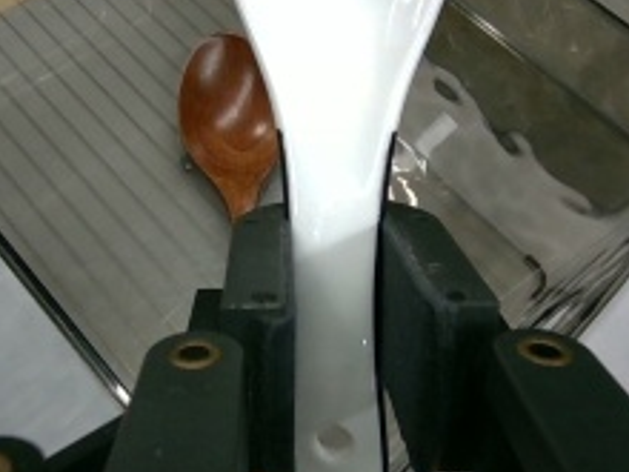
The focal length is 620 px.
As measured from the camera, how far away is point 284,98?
8.6 centimetres

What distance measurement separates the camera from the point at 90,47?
0.257 meters

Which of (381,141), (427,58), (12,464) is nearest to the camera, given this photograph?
(12,464)

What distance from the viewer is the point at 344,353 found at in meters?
0.093

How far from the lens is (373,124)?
8.7 centimetres

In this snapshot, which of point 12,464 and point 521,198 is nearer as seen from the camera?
point 12,464

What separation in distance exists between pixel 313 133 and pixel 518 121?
14.1cm

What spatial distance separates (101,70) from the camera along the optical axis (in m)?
0.253

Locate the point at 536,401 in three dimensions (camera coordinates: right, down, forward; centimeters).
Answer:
(2.1, 1.6, 6.1)

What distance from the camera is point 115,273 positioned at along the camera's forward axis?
8.58 inches

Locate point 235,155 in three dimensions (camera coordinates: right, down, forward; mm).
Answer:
(-29, -30, 226)

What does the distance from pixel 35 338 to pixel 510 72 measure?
17.9 cm

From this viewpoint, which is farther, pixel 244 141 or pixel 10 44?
pixel 10 44

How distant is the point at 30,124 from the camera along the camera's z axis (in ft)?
0.776

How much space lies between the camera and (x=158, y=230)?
0.228 metres

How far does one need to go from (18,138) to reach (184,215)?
0.073 metres

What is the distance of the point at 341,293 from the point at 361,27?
0.038 m

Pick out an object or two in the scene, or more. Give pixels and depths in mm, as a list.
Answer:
- brown wooden spoon [230, 127]: 228 mm
- white spoon [338, 15]: 84 mm
